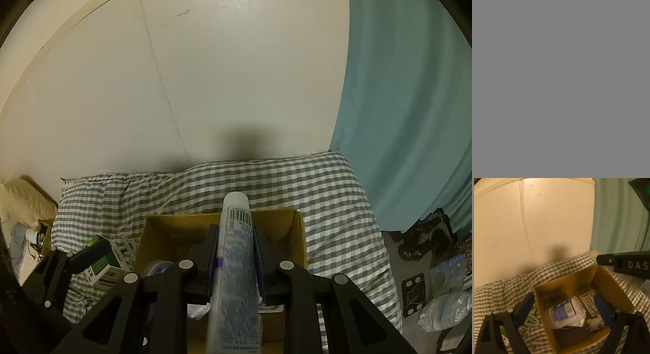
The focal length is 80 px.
Q: How far does the white blister-type tray at [590, 303] lie from the point of view of this shot? Round it.
A: about 26 cm
Q: Compute the depth of the blue-labelled plastic bottle at [565, 312] in camera coordinates. Round it.
A: about 18 cm
Q: What distance separates the blue-labelled plastic bottle at [565, 312] from the small white plush toy at [595, 324]? Round it.
A: about 10 cm
